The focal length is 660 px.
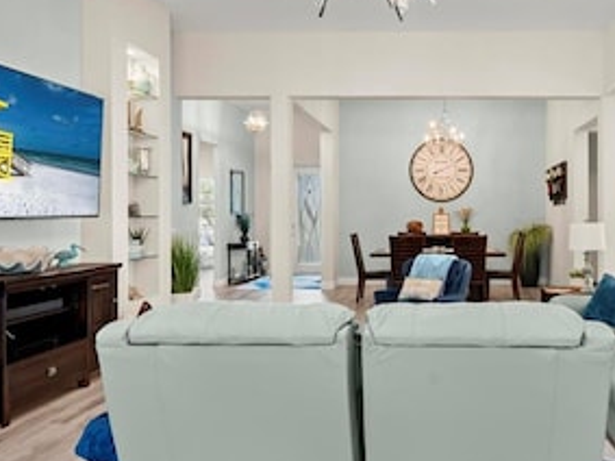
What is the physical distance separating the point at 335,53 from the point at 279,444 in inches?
218

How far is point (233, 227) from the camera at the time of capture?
12132 mm

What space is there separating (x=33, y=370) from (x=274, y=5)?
3584 millimetres

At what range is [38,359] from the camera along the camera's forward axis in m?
4.50

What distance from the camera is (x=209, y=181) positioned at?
37.5 ft

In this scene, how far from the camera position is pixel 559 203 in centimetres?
959

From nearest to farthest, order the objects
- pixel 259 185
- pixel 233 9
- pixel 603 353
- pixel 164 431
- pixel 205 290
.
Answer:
pixel 603 353
pixel 164 431
pixel 233 9
pixel 205 290
pixel 259 185

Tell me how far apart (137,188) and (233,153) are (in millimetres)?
6060

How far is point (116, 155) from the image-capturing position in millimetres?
5779

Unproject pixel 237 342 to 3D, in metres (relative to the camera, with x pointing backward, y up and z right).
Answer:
(-1.77, -0.29, -0.17)

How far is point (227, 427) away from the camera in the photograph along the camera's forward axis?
187 centimetres

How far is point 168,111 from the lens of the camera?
21.7ft

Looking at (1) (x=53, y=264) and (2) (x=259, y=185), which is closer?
(1) (x=53, y=264)

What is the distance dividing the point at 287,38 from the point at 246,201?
6.24 meters

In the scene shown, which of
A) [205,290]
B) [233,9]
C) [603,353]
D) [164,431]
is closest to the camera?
[603,353]

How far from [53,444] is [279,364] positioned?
256 cm

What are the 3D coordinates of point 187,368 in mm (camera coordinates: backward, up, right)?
(-1821, -359, -294)

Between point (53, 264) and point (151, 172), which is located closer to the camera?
point (53, 264)

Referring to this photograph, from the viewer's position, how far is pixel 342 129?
11.2m

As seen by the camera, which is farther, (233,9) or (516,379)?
(233,9)

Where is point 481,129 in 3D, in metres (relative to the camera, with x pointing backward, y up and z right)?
(-10.62, 1.69, 2.90)

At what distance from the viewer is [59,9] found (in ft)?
17.6

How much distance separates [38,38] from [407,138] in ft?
22.1
